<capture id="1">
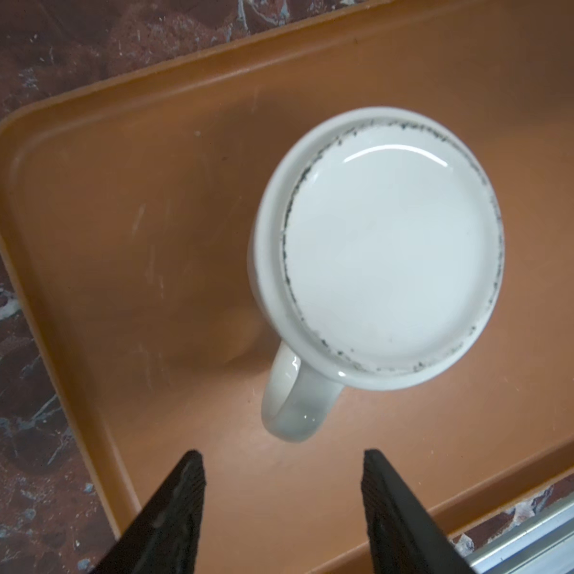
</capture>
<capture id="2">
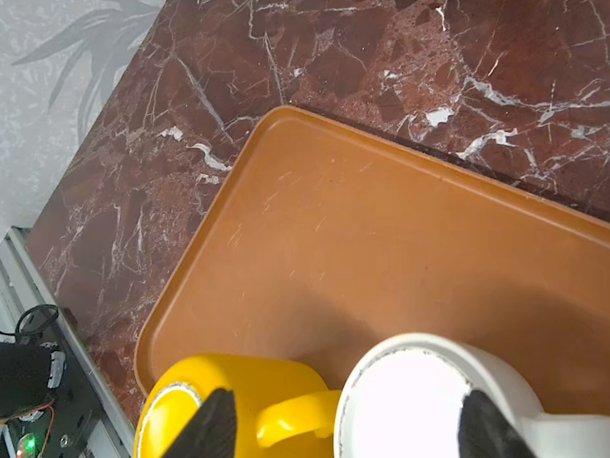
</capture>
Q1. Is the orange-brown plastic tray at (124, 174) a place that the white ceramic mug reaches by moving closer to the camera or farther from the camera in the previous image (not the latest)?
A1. Farther.

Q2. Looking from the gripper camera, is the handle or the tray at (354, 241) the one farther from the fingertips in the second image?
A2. The tray.

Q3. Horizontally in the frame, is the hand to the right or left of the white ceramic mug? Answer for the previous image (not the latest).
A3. Left.

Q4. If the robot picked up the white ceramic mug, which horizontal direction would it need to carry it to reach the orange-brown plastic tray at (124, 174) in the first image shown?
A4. Left.

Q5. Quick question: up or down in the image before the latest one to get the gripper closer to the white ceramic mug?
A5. Up.

